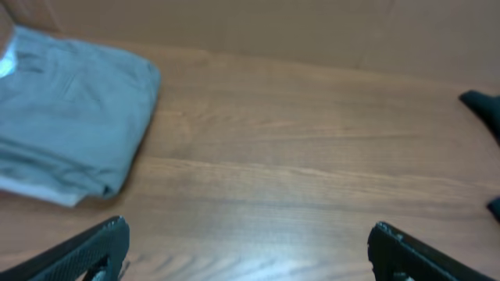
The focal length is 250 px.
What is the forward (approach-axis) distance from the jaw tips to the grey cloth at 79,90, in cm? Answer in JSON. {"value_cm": 30.8}
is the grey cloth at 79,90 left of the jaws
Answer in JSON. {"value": true}
